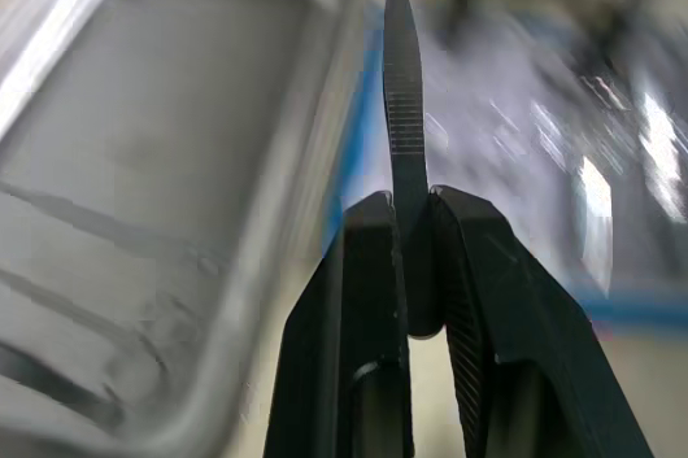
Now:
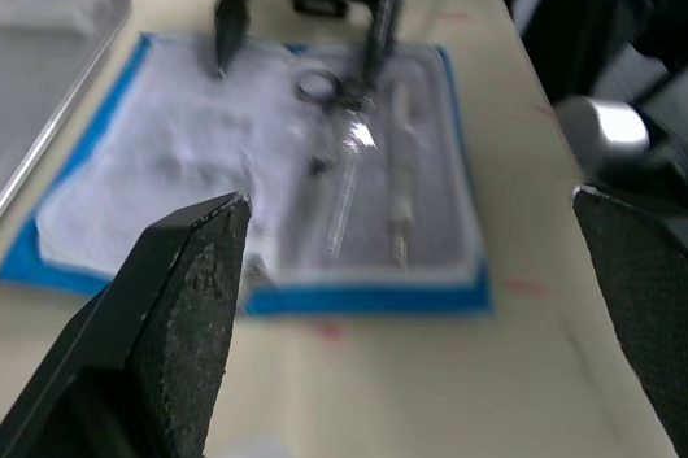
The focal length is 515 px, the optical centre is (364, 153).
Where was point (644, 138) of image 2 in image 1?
out of view
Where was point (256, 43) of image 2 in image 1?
[485, 13]
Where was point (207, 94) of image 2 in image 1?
[450, 76]
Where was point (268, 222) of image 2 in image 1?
[535, 222]
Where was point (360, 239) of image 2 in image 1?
[628, 247]
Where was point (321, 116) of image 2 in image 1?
[569, 104]
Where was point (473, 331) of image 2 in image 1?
out of view
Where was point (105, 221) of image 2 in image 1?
hidden
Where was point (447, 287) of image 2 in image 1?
out of view
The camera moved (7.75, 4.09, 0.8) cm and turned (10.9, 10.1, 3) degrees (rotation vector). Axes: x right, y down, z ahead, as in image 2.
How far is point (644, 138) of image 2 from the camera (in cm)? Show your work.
Same point in image 1: out of view, so can't triangulate
Depth: about 41.2 cm
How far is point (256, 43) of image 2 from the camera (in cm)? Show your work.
Same point in image 1: (485, 13)
Lens distortion: small
Corrected for the turn = (485, 13) rotated by (-10.9, -10.1, -3) degrees = (385, 113)
Parallax in x = 385 - 256 = 129 px
Pixels from centre = 385 - 364 = 21 px
Depth = (focal length * move right - pixels from centre * move ahead) / parallax = (515 * 7.75 - 21 * 0.8) / 129 = (3991.25 - 16.8) / 129 = 3974.45 / 129 = 30.8 cm
